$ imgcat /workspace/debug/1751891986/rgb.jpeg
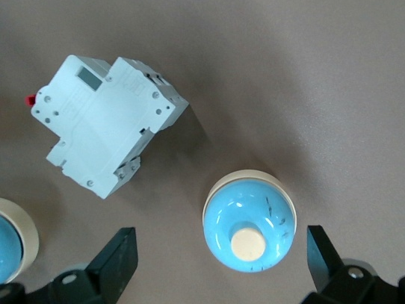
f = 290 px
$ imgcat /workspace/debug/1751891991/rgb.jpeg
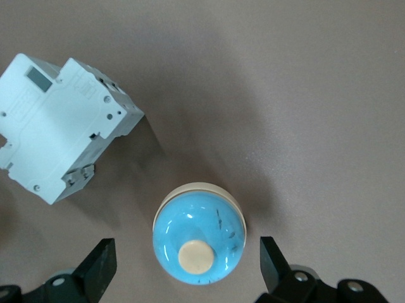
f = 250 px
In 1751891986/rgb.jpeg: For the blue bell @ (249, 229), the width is 57mm.
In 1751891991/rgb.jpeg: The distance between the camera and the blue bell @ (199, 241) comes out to 134mm.
